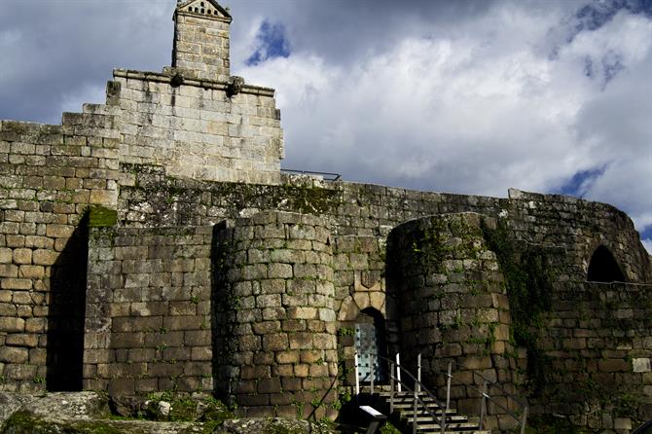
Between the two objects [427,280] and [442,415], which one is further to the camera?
[427,280]

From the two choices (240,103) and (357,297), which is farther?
(240,103)

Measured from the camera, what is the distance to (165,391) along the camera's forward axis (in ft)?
43.6

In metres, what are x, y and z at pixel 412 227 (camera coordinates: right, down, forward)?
(1.72, 0.20, 14.91)

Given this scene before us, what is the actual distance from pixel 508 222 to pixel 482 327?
6856mm

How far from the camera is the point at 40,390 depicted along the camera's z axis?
1373 cm

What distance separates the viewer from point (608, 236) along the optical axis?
2158 centimetres

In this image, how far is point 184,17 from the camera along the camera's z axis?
1972cm

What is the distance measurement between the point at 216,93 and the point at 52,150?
16.3 feet

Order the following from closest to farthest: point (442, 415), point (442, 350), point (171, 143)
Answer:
point (442, 415)
point (442, 350)
point (171, 143)

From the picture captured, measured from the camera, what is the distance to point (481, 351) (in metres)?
13.7

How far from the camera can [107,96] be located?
17.2 m

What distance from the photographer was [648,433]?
6.27 meters

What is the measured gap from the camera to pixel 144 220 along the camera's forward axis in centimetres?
1605

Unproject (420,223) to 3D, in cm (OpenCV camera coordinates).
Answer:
(188, 13, 1477)

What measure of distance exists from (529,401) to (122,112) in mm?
11185

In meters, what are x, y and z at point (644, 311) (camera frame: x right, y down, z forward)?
(6.94, 2.07, 16.23)

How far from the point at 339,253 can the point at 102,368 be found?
4945 millimetres

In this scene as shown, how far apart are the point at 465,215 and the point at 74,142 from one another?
320 inches

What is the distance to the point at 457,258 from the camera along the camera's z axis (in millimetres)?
14281

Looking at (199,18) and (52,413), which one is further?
(199,18)

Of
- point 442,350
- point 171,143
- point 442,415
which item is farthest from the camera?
point 171,143

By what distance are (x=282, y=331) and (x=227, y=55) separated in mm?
9280
